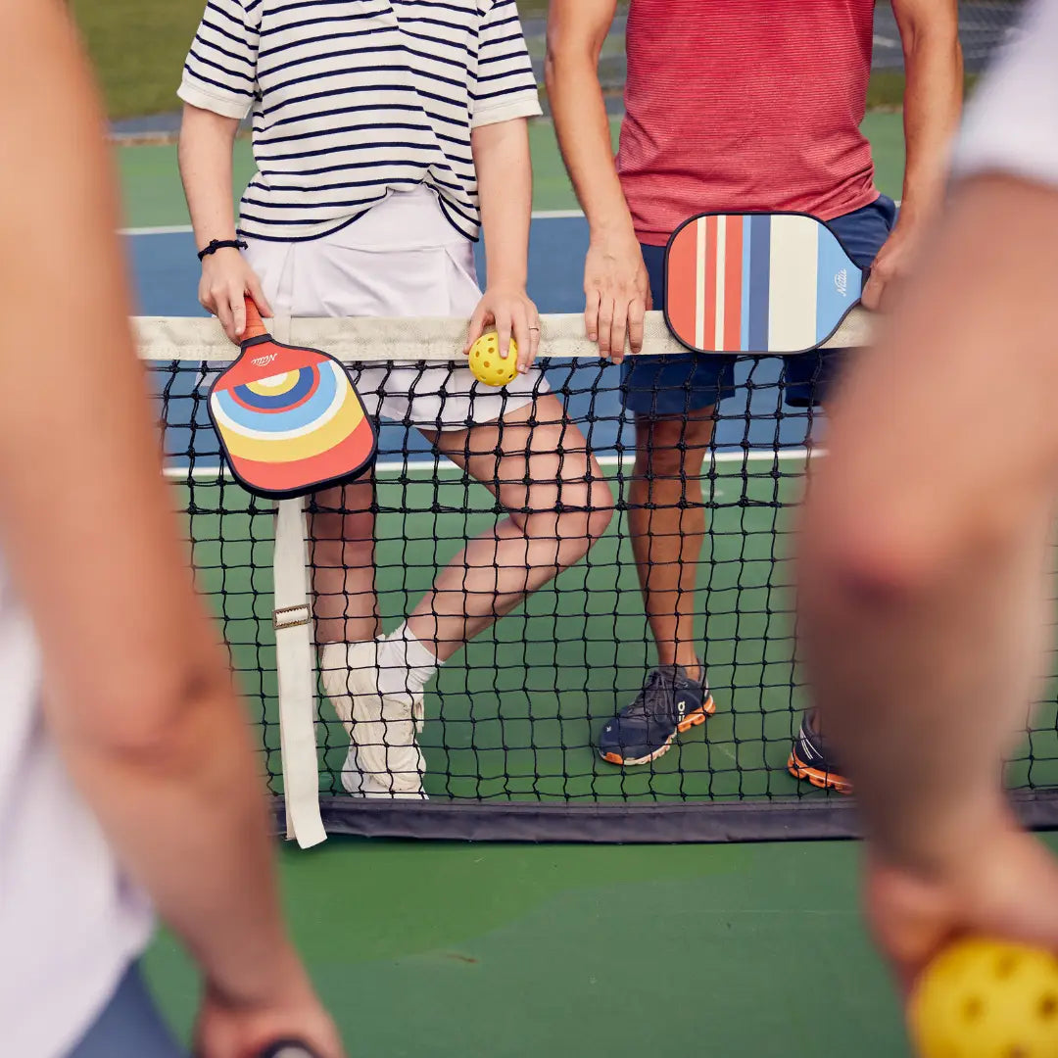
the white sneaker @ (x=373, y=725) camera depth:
3.161 m
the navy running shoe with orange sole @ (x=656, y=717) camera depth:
3.328 m
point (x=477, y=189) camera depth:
3.153 m
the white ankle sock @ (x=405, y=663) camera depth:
3.143 m
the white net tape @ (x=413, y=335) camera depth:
2.952 m
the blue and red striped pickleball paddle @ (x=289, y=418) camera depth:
2.828 m
